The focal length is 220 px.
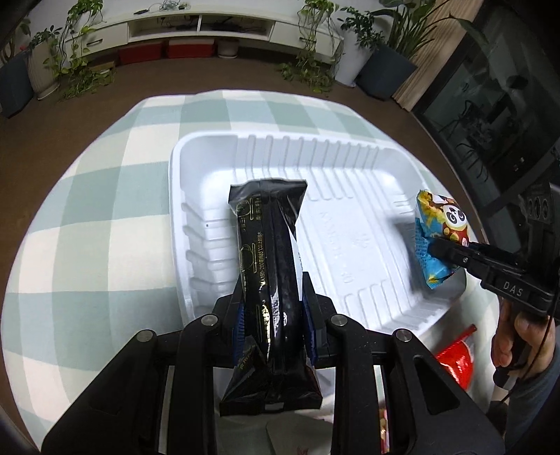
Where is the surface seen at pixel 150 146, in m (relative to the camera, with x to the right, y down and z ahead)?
(-0.118, -0.075, 0.174)

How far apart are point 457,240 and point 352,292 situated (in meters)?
0.115

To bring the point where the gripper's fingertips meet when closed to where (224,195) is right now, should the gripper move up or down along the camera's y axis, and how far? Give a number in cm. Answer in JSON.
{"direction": "up", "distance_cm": 5.9}

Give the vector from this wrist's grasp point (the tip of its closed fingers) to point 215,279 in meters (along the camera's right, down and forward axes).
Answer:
(-0.039, 0.001, 0.008)

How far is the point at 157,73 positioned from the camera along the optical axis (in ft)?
3.175

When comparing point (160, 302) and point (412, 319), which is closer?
point (160, 302)

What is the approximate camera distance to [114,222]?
133 mm

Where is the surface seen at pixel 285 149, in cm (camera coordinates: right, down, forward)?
(1.1, -6.9, 19.0)

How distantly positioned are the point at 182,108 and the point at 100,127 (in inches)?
35.98

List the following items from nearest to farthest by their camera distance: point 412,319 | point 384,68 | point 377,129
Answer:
point 412,319, point 377,129, point 384,68

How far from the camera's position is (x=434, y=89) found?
146.3cm

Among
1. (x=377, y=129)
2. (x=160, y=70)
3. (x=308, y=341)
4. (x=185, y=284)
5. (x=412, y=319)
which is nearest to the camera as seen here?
(x=308, y=341)

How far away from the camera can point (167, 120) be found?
19.6 cm

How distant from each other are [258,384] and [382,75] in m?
2.023

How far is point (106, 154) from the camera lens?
156 mm

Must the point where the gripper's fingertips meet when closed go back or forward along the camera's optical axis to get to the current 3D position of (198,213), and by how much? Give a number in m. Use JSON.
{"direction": "forward", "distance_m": 0.020}

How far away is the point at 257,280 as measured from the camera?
0.099 meters

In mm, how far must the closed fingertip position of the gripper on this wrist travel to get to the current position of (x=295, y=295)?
35

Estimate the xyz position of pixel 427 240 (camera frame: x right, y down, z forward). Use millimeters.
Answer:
(148, 15, 172)

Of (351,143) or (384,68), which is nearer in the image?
(351,143)

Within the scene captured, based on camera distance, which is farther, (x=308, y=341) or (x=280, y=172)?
(x=280, y=172)

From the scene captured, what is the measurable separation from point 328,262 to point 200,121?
19.2 centimetres

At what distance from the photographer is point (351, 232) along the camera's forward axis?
19.0 centimetres

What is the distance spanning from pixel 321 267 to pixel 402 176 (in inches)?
7.21

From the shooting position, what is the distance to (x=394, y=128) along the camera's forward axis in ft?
4.651

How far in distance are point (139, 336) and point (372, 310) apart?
0.547 ft

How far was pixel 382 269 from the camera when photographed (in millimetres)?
181
